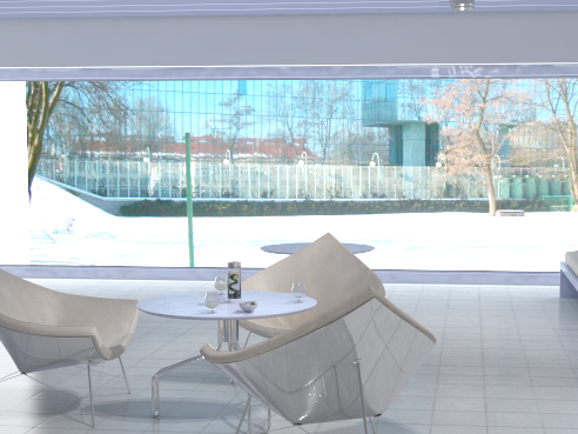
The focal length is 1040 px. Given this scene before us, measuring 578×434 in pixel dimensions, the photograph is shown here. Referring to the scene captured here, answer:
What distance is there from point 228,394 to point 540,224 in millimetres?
6464

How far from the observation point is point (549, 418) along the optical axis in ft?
15.5

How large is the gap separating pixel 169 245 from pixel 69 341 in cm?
710

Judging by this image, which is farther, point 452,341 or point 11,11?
point 11,11

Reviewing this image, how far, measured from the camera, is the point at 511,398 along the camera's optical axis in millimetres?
5128

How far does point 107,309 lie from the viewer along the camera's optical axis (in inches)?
211

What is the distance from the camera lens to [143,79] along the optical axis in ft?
32.6

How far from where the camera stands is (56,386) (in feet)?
18.2

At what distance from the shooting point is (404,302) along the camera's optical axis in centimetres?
839

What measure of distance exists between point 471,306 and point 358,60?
259 cm

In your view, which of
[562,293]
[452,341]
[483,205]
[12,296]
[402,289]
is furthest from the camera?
[483,205]

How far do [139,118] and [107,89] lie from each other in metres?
0.47

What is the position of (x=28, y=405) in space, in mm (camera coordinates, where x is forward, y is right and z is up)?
(5136, -1260, -914)

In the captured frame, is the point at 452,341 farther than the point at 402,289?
No

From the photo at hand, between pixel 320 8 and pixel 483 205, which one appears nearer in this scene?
pixel 320 8

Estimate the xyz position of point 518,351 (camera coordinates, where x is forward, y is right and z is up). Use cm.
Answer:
(633, 142, -83)

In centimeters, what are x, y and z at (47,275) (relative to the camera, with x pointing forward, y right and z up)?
(1021, -232, -57)

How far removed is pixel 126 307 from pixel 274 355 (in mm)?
1830

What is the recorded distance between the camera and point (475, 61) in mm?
9242

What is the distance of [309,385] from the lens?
3.79 m

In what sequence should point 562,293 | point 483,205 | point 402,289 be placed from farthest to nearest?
point 483,205 → point 402,289 → point 562,293

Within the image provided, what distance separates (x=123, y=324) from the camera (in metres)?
5.28

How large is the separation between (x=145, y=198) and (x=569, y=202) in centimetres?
463
